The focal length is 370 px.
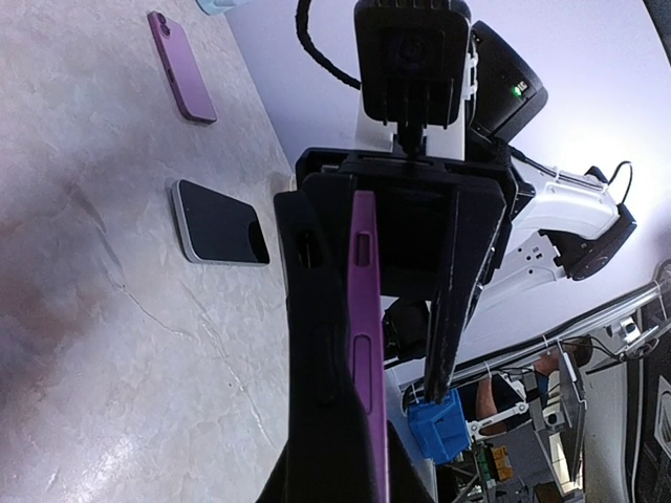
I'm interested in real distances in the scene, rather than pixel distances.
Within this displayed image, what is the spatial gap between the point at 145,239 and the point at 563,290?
2.620 ft

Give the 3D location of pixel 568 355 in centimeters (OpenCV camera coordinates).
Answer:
(49.3, 22.0, 66.1)

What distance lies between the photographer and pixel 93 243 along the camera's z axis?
0.183 meters

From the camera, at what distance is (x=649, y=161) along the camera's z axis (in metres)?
0.605

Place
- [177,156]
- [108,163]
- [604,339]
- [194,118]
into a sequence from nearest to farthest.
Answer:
[108,163], [177,156], [194,118], [604,339]

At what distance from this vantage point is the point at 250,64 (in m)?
0.666

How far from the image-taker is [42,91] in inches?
6.45

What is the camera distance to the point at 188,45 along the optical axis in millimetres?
380

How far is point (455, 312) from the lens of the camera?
11.2 centimetres

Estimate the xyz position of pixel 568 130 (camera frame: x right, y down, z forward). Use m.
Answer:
(0.476, -0.250, 0.629)

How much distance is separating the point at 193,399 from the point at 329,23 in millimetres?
695

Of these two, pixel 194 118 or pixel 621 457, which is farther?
pixel 621 457

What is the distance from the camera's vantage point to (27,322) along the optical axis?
12.5 cm

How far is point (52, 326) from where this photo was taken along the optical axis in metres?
0.138

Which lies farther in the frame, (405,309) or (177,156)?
(405,309)

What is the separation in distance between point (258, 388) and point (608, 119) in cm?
81.8

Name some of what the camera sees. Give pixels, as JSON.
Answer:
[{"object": "purple phone case", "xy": [361, 303]}]

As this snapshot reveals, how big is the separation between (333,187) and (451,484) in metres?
4.193
